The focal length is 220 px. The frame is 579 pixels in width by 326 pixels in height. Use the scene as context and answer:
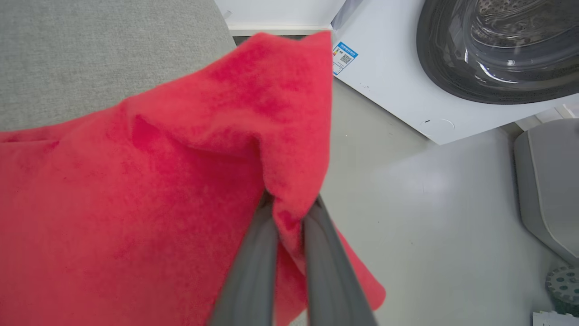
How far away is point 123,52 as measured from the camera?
0.170m

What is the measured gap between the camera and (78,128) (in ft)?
0.457

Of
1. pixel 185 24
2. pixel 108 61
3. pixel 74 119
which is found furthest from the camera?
pixel 185 24

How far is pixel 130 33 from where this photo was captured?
178 millimetres

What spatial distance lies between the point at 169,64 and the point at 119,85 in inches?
1.69

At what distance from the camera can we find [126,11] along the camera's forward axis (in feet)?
0.605

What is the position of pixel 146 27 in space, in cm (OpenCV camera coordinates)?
(-12.3, -11.5, 18.7)

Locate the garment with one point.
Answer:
[135,203]

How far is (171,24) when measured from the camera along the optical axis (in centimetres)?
20.0

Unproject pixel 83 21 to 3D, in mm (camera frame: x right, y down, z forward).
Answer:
(-160, -109, 163)

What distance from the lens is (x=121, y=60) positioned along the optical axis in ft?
0.546

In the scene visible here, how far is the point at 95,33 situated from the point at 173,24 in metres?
0.064

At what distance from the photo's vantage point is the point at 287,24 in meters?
0.620

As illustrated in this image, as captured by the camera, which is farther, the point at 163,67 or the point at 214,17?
the point at 214,17

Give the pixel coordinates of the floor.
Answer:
(430, 203)

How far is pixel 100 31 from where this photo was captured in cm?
16.6

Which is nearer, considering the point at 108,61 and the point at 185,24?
the point at 108,61

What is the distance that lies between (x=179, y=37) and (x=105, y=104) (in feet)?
0.305

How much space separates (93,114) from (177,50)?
9.0cm
